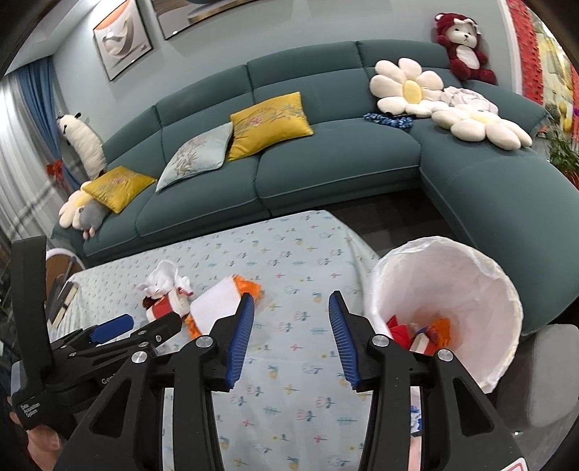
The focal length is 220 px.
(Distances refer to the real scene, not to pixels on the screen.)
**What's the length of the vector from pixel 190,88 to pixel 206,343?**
The distance separating pixel 190,88 and pixel 206,343 is roughly 163.1 cm.

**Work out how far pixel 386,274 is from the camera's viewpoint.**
Pixel 386,274 is at a depth of 30.5 cm.

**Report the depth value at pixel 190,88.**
Measured from the camera, pixel 190,88 is 112.7 cm away.

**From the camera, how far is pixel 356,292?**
Pixel 356,292 appears at a camera distance of 33.1 cm.

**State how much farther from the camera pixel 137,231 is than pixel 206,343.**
The front-to-back separation from pixel 206,343 back to pixel 137,231 is 92.0 cm.

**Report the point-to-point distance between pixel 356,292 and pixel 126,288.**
A straight line from pixel 356,292 to pixel 126,288 would be 58.9 cm long.

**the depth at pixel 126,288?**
Pixel 126,288 sits 49.9 cm from the camera.

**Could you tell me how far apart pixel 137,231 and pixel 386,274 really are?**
The 3D distance between pixel 137,231 and pixel 386,274 comes to 118.2 cm.

